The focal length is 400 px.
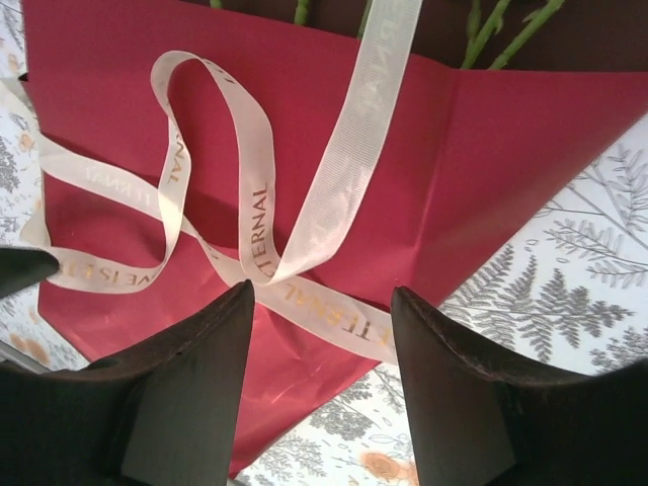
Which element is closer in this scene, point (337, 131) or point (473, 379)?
point (473, 379)

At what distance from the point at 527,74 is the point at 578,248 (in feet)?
0.347

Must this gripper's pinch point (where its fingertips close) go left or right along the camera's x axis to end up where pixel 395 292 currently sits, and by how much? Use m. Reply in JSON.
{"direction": "right", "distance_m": 0.028}

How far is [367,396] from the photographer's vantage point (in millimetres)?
291

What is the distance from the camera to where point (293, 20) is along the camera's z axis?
19.9cm

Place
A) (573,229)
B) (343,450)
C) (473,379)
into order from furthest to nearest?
1. (343,450)
2. (573,229)
3. (473,379)

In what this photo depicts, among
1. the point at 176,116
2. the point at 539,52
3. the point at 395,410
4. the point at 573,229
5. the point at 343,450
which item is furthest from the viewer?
the point at 343,450

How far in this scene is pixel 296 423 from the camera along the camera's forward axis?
27.9cm

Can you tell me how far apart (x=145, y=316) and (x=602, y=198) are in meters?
0.286

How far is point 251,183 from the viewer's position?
0.200 metres

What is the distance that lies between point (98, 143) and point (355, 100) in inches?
6.74

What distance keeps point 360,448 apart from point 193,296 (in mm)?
181

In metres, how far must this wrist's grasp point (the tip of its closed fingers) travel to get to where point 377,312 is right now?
0.055

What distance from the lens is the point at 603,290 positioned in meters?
0.194

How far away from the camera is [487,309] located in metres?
0.224

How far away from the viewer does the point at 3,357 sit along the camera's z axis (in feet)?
1.846

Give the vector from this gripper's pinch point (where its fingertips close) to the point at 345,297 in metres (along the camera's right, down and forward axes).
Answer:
(0.012, 0.009, 0.051)

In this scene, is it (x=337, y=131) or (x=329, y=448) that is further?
(x=329, y=448)

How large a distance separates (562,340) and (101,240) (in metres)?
0.286

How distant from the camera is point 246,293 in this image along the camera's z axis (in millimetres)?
136

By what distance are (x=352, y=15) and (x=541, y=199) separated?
0.121m

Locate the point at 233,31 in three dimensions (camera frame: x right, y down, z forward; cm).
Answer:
(-4.2, -9.6, 18.0)

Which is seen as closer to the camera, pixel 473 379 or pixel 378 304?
pixel 473 379

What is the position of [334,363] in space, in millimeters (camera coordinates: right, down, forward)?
(5, 74, 239)

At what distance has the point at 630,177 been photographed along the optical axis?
17.2 cm

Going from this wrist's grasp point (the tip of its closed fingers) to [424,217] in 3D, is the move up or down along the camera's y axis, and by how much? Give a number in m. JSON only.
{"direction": "up", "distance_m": 0.029}

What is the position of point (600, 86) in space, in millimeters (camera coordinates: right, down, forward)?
(86, -49, 124)
